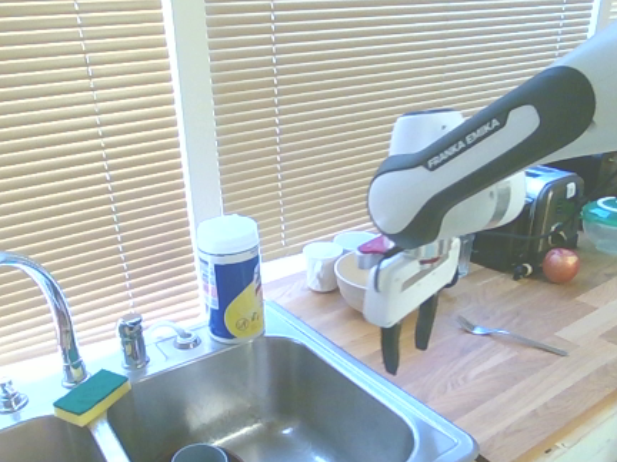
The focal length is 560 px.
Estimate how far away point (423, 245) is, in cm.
70.7
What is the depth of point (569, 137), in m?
0.437
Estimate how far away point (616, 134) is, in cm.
42.8
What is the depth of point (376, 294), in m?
0.701
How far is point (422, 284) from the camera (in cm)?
74.8
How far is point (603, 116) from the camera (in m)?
0.421
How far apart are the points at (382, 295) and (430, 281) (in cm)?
11.1
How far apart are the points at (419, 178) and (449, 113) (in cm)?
15.5
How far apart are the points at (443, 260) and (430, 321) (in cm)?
9.6
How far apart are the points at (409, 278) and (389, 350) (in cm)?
11.5
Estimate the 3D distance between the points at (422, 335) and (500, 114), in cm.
44.3
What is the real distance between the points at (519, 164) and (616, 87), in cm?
8.8
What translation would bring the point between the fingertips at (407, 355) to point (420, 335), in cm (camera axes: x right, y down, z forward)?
2.6, -2.6, 2.4
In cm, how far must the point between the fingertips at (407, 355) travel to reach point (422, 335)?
4.4
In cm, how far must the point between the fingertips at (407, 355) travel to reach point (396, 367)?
4.8
